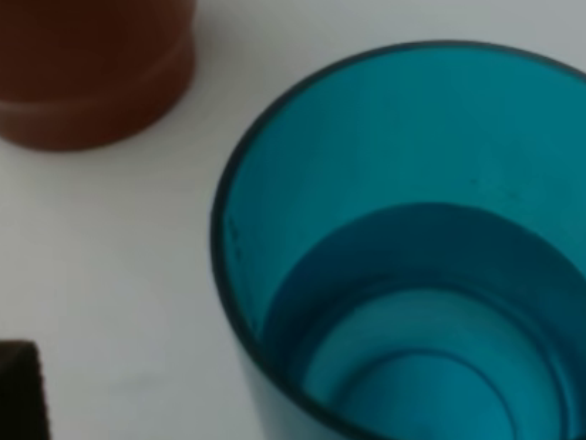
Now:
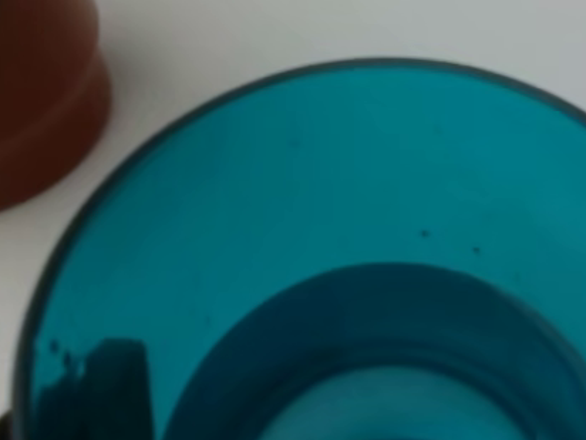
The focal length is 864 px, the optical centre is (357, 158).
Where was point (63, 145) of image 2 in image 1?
[156, 97]
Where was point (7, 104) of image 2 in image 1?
[121, 56]
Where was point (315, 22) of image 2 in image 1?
[374, 12]
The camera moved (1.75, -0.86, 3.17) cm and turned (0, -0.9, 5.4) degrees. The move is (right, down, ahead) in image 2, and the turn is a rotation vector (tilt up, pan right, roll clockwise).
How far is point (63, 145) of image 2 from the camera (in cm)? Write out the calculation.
Match in image 1: (156, 97)
Lens distortion: small
Without the rotation = (156, 97) rotated by (0, 0.9, -5.4) degrees = (165, 116)
Parallax in x = 165 - 63 = 102 px
Pixels from centre = 165 - 357 = -192 px
Depth = (focal length · move right - pixels from centre · move ahead) / parallax = (864 · 1.75 - (-192) · 3.17) / 102 = (1512 - (-608.64)) / 102 = 2120.64 / 102 = 20.8 cm
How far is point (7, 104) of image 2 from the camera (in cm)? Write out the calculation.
Match in image 1: (121, 56)
Lens distortion: small
Without the rotation = (121, 56) rotated by (0, 0.9, -5.4) degrees = (127, 78)
Parallax in x = 127 - 7 = 120 px
Pixels from centre = 127 - 357 = -230 px
Depth = (focal length · move right - pixels from centre · move ahead) / parallax = (864 · 1.75 - (-230) · 3.17) / 120 = (1512 - (-729.1)) / 120 = 2241.1 / 120 = 18.7 cm
